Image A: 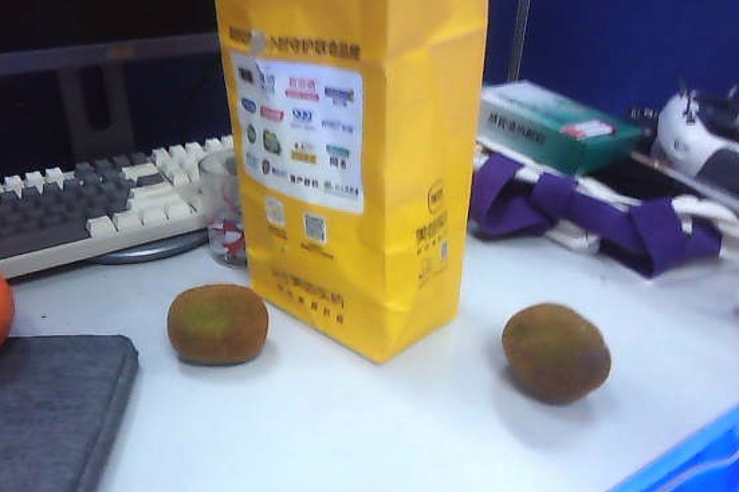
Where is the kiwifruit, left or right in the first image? left
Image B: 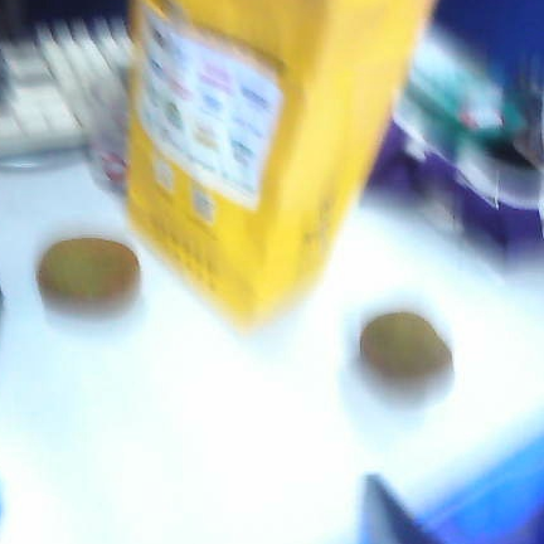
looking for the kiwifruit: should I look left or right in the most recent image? right
